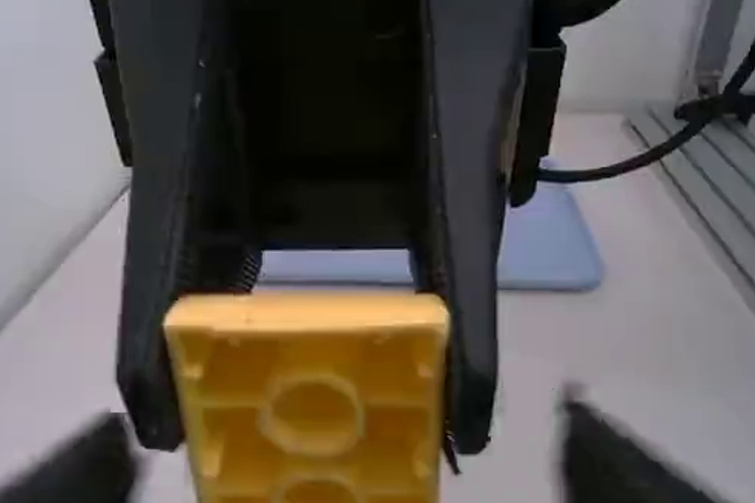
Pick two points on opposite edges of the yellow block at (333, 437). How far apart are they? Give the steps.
Real span ≈ 3.0 cm
Edge pixels: (187, 437), (441, 437)
Apparent span = 441 − 187 = 254 px
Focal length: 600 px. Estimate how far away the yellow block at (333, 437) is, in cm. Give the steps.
Depth = focal length × real span ÷ apparent span = 600 × 3.0 ÷ 254 = 7.1 cm
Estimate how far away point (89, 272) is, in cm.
62.9
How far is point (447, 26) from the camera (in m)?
0.096
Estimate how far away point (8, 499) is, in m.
0.065
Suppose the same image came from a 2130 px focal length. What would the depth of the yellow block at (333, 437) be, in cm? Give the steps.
Depth = focal length × real span ÷ apparent span = 2130 × 3.0 ÷ 254 = 25.2 cm
